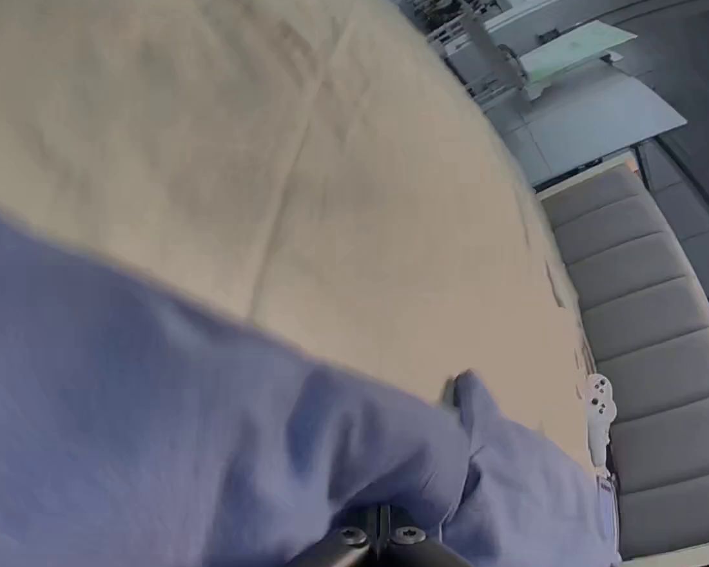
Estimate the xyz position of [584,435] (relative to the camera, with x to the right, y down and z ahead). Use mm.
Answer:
(367, 229, 469)

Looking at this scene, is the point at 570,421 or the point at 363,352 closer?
the point at 363,352

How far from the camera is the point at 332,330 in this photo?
0.139 m

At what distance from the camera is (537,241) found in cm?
69.5

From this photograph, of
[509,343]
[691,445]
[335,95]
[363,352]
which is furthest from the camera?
[691,445]

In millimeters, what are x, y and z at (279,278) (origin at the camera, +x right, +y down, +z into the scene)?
(-27, -2, 129)

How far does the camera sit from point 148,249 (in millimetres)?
91

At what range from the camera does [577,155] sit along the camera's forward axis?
245.7 cm

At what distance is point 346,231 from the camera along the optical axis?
0.174 meters

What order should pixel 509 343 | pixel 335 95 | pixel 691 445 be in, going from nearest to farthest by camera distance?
pixel 335 95
pixel 509 343
pixel 691 445

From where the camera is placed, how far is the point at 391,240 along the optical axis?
0.678 ft

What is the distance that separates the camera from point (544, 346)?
41.4 centimetres

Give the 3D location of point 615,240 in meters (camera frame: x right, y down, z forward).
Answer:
(0.729, -0.152, 0.871)

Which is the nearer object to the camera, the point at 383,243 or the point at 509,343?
the point at 383,243

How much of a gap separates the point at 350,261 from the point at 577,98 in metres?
3.924

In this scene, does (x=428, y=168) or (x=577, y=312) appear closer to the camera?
(x=428, y=168)

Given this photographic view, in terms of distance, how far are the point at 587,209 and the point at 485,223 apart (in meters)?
0.849

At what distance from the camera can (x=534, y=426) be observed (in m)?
0.284

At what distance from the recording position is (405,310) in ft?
0.613

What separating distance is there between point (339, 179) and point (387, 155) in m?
0.078

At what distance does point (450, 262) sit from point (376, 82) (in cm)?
17.9

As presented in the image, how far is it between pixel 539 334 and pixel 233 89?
16.03 inches

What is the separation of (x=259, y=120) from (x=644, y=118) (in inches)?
129.93
